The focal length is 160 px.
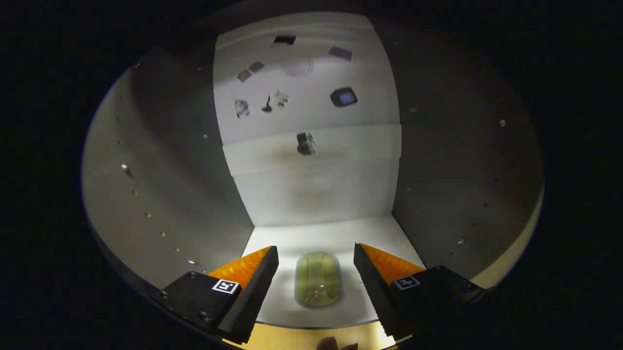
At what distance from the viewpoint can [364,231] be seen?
0.993 feet

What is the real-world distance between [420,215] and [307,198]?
0.223 m

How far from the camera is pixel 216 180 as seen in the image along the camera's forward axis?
24.7 cm

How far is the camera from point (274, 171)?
29.7 centimetres

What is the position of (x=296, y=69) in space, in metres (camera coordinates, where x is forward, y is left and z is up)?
(0.210, 0.032, 0.222)

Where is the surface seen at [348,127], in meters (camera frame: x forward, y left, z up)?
(0.259, -0.059, 0.108)

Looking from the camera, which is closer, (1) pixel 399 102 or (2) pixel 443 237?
(2) pixel 443 237

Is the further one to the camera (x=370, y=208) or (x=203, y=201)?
(x=370, y=208)

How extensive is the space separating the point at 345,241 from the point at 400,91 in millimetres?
340

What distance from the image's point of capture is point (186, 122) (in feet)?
0.554

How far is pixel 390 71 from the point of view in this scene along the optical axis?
7.97 inches

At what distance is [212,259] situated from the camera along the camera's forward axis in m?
0.187

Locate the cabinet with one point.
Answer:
(453, 160)

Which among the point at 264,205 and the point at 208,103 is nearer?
the point at 208,103

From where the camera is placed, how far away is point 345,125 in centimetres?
25.9

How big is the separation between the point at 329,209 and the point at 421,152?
22.1 centimetres

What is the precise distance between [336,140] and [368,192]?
0.457 ft

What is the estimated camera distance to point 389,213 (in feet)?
1.132
